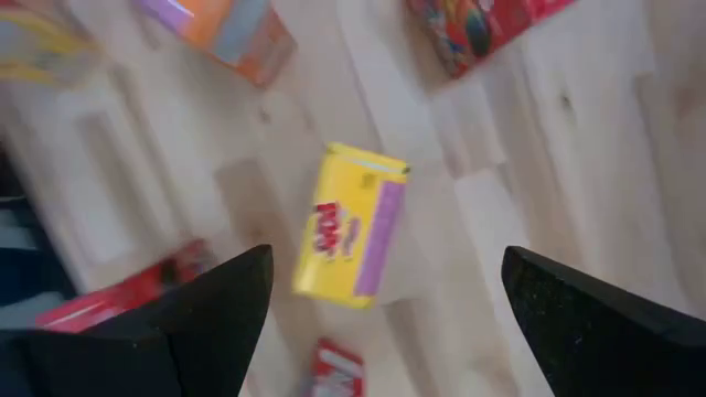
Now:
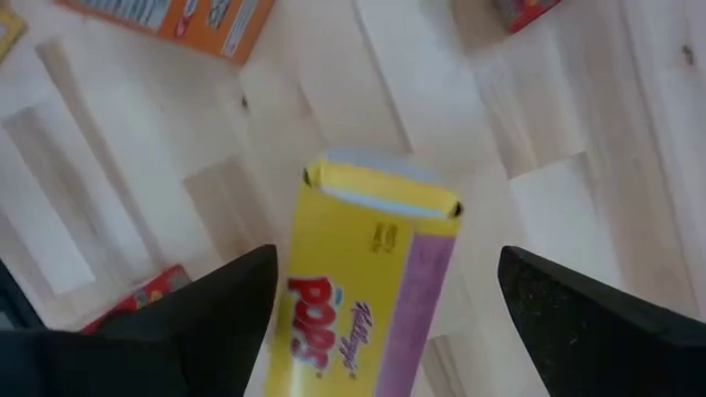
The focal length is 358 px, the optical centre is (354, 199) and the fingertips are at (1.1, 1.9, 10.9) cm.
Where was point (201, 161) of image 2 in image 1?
[228, 157]
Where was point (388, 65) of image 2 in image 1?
[371, 96]
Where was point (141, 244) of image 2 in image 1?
[174, 222]
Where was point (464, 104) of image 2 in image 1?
[422, 126]
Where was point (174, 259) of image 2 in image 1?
[201, 234]
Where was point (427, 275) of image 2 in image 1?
[390, 202]
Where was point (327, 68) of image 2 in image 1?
[327, 96]
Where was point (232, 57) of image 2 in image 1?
[261, 84]
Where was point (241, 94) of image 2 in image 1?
[262, 110]
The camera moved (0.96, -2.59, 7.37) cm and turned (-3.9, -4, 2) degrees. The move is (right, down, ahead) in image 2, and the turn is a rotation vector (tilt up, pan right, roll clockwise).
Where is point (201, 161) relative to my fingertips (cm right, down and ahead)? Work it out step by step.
Match in image 1: (228, 157)
Lens distortion: small
Corrected for the turn = (228, 157) rotated by (3.9, 4, -2) degrees = (253, 137)
Shift in x = 253 − 201 = 52 px
Pixels from centre = 253 − 354 = -101 px
Depth = (focal length × move right − pixels from centre × move ahead) / shift = (358 × 0.96 − (-101) × 7.37) / 52 = (343.68 − (-744.37)) / 52 = 1088.05 / 52 = 20.9 cm
Right of the camera = (x − centre x) × depth / focal length = (201 − 354) × 20.9 / 358 = -8.9 cm
Down from the camera = (y − centre y) × depth / focal length = (161 − 199) × 20.9 / 358 = -2.2 cm
From the fingertips = (right, down, depth) − fingertips = (-8.9, -2.2, 20.9) − (1.1, 1.9, 10.9) = (-10.0, -4.1, 10.0) cm
Would closing now pinch that exact spot? no
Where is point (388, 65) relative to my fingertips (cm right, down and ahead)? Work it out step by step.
Match in image 1: (371, 96)
Lens distortion: small
Corrected for the turn = (371, 96) rotated by (3.9, 4, -2) degrees = (393, 67)
Shift in x = 393 − 388 = 5 px, too small to triangulate
Depth ≈ 18.7 cm
Right of the camera = (x − centre x) × depth / focal length = (388 − 354) × 18.7 / 358 = 1.8 cm
Down from the camera = (y − centre y) × depth / focal length = (65 − 199) × 18.7 / 358 = -7.0 cm
From the fingertips = (right, down, depth) − fingertips = (1.8, -7.0, 18.7) − (1.1, 1.9, 10.9) = (0.7, -8.9, 7.8) cm
Would closing now pinch that exact spot? no
